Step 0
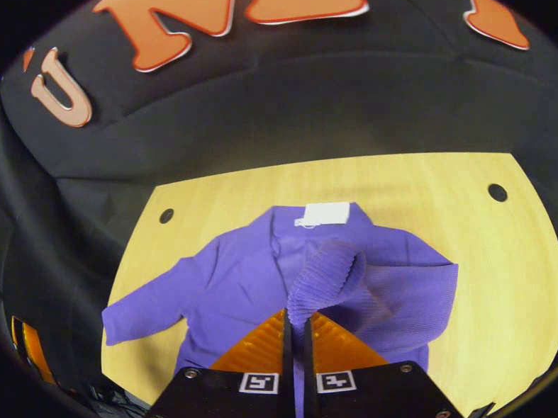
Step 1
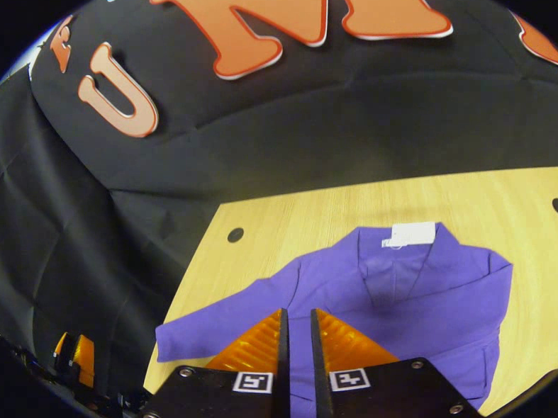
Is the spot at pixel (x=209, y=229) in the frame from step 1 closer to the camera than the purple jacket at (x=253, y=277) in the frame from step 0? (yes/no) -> No
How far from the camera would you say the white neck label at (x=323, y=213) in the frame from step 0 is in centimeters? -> 44.3
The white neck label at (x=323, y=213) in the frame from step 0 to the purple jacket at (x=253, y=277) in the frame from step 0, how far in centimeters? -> 19.2
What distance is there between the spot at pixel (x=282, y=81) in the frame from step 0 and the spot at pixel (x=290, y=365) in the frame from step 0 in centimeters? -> 39.2
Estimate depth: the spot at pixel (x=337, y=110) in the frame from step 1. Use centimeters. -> 35.0
